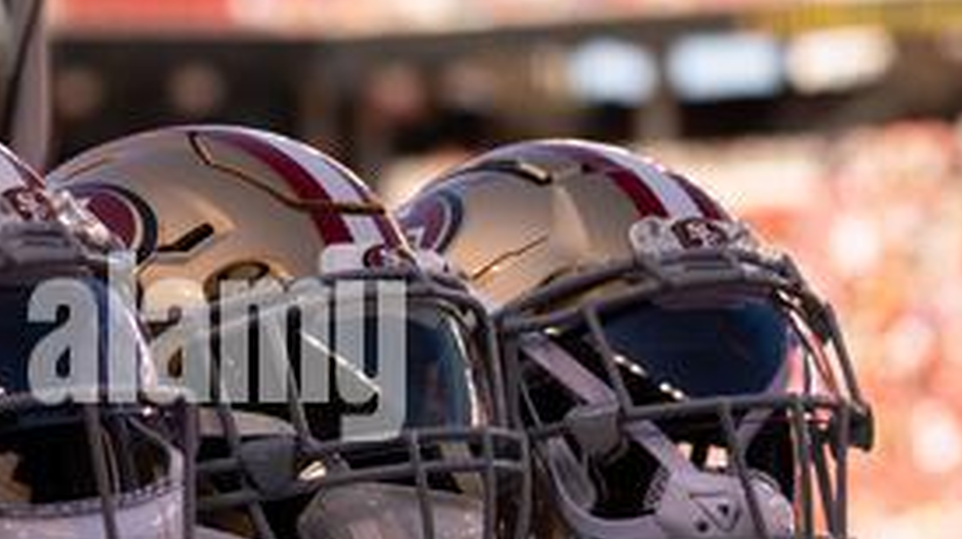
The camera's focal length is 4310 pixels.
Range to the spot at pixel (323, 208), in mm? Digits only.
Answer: 2194
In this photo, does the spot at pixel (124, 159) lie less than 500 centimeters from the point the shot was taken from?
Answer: Yep.
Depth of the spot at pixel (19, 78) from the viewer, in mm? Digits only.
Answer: 2341
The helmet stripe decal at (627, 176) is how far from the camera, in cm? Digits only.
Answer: 237.7
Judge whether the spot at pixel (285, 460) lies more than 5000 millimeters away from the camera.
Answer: Nope.
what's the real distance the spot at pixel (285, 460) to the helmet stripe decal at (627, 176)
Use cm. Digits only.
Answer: 37.1
